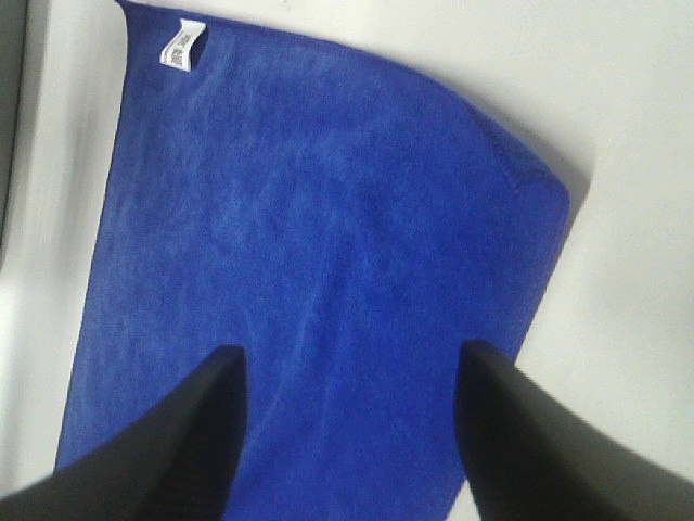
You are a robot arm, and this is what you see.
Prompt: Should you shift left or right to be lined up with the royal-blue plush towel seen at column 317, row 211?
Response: left

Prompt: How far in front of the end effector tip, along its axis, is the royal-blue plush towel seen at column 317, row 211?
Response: 188 millimeters

